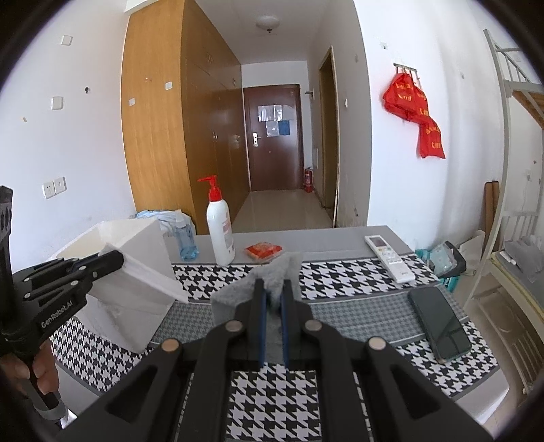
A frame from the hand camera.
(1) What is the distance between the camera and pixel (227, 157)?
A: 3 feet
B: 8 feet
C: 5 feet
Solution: B
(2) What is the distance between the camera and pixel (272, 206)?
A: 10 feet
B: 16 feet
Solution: A
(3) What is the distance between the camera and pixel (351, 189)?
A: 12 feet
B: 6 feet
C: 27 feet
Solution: B
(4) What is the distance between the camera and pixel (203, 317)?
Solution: 1 foot
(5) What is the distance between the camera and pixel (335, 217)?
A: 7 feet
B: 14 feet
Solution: A
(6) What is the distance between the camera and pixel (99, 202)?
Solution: 4 feet
